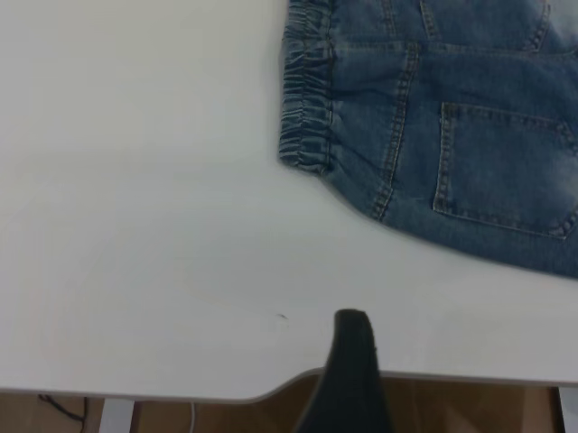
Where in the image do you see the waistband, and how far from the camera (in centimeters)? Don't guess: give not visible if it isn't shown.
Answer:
(x=304, y=99), 46.3 cm
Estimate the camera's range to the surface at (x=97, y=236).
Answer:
41.2 cm
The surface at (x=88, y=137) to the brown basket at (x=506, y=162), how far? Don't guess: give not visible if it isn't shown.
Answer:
not visible
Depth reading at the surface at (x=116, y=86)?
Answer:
47.4 cm
